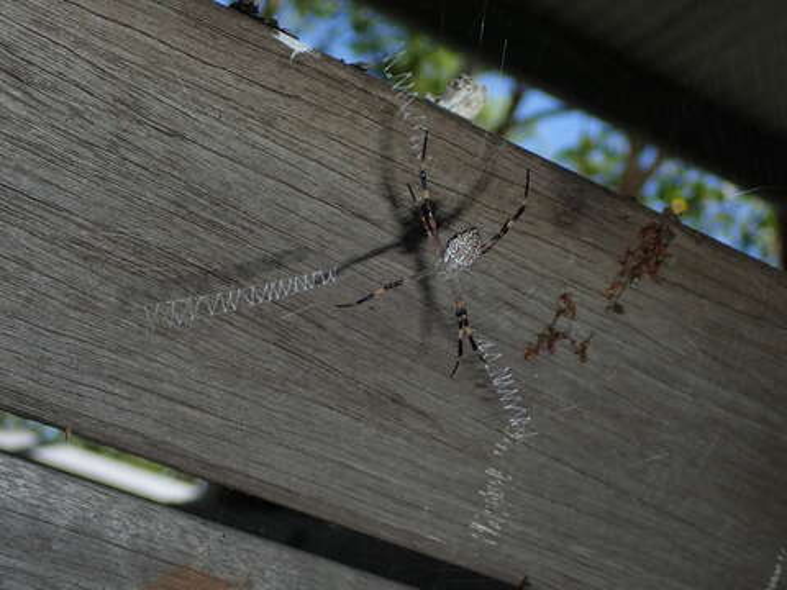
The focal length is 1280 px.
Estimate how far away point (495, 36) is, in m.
0.373
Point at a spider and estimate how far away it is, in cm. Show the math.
Pixel: (450, 253)
Endpoints: (427, 131), (453, 374)
Span in pixels = sqrt((453 - 427)^2 + (374 - 131)^2) = 244 px
True span ≈ 5.8 cm
Depth = focal length * true span / span in pixels = 1280 * 5.8 / 244 = 30.4 cm
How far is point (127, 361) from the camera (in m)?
0.280
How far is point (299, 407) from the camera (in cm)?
29.2
